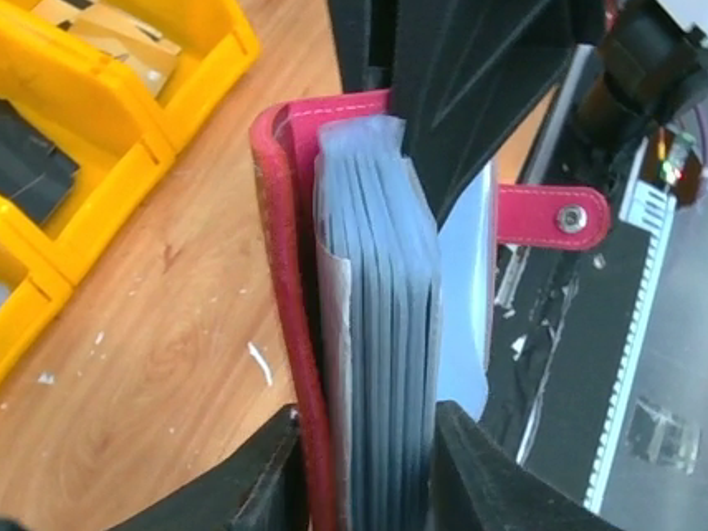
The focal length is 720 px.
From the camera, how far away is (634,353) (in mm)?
544

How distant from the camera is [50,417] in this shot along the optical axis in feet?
1.44

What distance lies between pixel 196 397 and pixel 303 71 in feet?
0.95

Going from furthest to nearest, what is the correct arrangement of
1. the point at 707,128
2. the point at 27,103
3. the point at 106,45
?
1. the point at 707,128
2. the point at 106,45
3. the point at 27,103

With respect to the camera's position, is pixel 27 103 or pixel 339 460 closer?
pixel 339 460

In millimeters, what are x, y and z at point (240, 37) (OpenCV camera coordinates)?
(-85, -170, 552)

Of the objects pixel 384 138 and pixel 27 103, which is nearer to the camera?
pixel 384 138

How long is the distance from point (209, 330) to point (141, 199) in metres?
0.10

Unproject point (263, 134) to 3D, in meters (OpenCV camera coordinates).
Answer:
(-0.015, -0.022, 0.125)

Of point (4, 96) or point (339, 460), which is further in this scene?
point (4, 96)

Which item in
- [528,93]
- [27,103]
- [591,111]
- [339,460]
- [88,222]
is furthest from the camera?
[591,111]

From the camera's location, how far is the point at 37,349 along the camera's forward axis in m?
0.46

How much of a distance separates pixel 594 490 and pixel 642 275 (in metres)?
0.19

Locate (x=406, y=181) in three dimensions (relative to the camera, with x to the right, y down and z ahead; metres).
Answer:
(0.009, -0.014, 0.121)

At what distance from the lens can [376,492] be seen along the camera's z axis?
4.47 inches

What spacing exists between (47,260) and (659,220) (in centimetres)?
48.1

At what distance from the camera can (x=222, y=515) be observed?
8.3 centimetres

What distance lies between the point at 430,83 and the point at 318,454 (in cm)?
8.4

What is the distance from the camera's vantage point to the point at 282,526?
0.321 ft

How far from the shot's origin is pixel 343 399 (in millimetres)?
108

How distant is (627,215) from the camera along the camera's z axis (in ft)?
1.98

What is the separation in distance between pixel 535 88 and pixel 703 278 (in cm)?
47.6

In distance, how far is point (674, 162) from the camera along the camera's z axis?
2.117 ft
